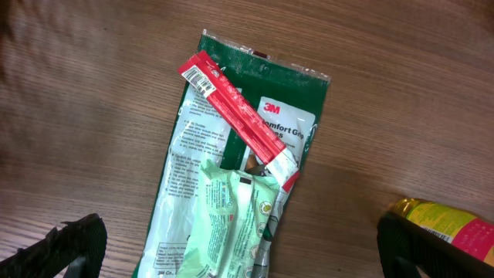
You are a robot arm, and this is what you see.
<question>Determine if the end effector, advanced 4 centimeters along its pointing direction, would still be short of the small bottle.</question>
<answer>Yes</answer>
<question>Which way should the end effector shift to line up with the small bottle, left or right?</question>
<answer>Right</answer>
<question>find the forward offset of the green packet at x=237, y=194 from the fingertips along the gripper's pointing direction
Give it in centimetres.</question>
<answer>Roughly 11 centimeters</answer>
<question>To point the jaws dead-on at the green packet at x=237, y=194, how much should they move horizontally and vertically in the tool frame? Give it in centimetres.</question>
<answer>Left: 1 centimeter, down: 7 centimeters</answer>
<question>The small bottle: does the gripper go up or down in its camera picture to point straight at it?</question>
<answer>Down</answer>
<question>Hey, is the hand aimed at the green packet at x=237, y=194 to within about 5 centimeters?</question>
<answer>No</answer>
